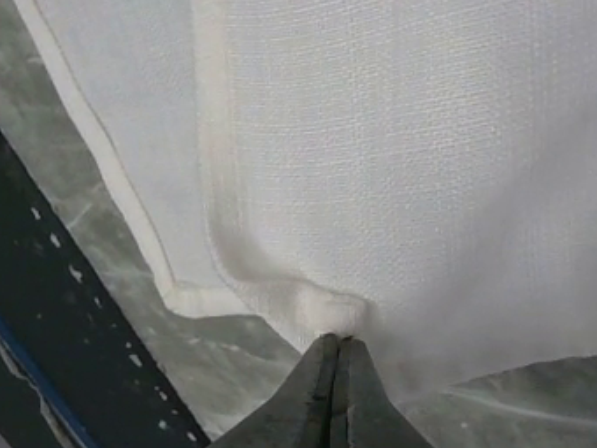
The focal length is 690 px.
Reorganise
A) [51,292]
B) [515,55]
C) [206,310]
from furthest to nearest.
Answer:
[51,292], [206,310], [515,55]

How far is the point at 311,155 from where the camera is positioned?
0.17 meters

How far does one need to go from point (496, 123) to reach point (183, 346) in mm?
144

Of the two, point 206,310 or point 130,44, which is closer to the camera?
point 130,44

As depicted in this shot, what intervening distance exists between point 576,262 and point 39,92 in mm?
164

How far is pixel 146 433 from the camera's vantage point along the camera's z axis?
0.920ft

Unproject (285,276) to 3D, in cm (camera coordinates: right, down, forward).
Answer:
(-0.3, 1.4, 18.7)

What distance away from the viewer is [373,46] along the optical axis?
15.7cm

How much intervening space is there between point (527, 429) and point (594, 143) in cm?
9.3

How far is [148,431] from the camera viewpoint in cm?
27.9

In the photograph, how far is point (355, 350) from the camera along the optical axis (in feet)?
0.43

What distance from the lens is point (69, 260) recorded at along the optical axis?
9.86 inches

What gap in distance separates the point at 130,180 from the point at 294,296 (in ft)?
0.23

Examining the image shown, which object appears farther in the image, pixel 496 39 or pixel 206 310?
pixel 206 310

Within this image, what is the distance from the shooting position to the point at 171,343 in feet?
0.82

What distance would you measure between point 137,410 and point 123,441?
0.082 feet

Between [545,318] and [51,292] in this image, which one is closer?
[545,318]

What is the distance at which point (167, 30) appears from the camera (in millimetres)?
187

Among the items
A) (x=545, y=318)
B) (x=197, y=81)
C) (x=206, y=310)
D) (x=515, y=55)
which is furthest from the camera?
(x=206, y=310)

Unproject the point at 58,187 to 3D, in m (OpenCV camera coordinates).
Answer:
(-0.078, -0.012, 0.236)

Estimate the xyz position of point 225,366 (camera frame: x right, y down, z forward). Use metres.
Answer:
(-0.025, 0.050, 0.241)

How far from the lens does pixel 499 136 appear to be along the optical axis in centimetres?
14.8

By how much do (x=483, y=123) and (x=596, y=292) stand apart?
0.158ft
